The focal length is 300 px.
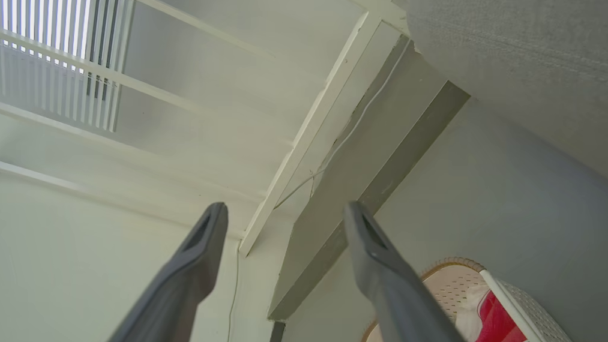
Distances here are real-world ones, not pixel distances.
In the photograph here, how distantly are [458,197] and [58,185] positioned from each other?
1.06 m

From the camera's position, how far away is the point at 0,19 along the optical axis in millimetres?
630

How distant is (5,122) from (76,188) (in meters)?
0.29

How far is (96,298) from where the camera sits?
825mm

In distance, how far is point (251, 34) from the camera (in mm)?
892

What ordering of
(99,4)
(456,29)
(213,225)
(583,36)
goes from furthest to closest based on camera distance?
(99,4) → (456,29) → (583,36) → (213,225)

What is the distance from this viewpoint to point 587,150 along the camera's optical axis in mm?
243

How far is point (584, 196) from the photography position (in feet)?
1.38

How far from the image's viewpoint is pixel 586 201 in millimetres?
418

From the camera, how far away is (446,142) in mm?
696

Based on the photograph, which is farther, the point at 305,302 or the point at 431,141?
the point at 305,302

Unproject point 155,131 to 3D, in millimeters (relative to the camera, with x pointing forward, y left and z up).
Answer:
(980, 512, 139)

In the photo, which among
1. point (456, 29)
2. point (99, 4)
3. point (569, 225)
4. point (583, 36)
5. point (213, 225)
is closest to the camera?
point (213, 225)

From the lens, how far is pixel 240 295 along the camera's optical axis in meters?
1.02

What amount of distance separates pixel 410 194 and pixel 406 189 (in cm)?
2.3

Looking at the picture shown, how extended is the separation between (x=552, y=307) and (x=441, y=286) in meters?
0.13

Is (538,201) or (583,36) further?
(538,201)

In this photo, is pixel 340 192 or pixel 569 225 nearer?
pixel 569 225

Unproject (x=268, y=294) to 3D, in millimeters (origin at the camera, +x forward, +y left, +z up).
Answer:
(1069, 130, -463)

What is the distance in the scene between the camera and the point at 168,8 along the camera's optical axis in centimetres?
64.2

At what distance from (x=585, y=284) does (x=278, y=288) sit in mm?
863

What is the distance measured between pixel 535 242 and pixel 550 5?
37.4 centimetres

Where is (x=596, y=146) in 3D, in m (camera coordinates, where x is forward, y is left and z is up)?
(0.223, -0.208, 0.018)
